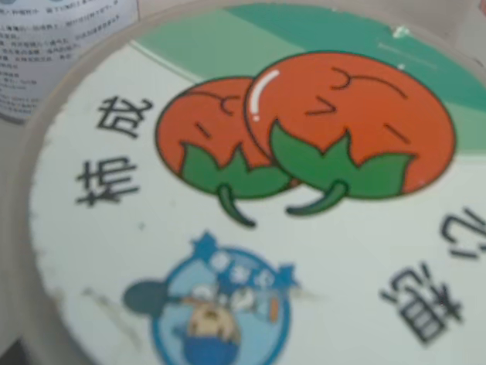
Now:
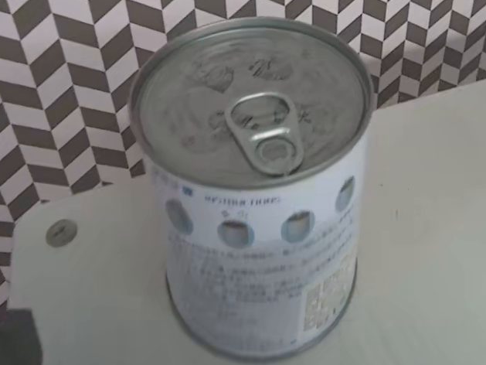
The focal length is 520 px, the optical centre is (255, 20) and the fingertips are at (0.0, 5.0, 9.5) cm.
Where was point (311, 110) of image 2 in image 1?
out of view
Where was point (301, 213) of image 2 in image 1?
out of view
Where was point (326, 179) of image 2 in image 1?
out of view
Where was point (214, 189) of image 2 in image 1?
out of view
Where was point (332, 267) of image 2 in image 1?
[97, 38]
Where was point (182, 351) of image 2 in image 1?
out of view
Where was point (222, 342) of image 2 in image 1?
[13, 110]
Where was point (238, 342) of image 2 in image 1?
[24, 106]
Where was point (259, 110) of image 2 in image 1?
out of view
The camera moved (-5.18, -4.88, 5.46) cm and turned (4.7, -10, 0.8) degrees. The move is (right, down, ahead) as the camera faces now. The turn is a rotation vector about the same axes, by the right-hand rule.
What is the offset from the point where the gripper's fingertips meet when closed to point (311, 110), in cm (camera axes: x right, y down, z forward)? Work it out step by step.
In image 1: out of view, so can't triangulate
Estimated depth: about 15.5 cm
Right of the camera: about 1.7 cm
Down from the camera: about 2.5 cm
From the fingertips = (right, down, depth) - fingertips = (1.7, 2.5, 15.5) - (0.0, 5.0, 9.5) = (1.7, -2.5, 6.0) cm
Between the fingers? no
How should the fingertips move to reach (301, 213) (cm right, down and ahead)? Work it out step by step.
In image 1: out of view, so can't triangulate
Estimated depth: about 14.2 cm
Right of the camera: about 1.2 cm
Down from the camera: about 4.9 cm
From the fingertips = (right, down, depth) - fingertips = (1.2, 4.9, 14.2) - (0.0, 5.0, 9.5) = (1.2, -0.1, 4.7) cm
Between the fingers? no
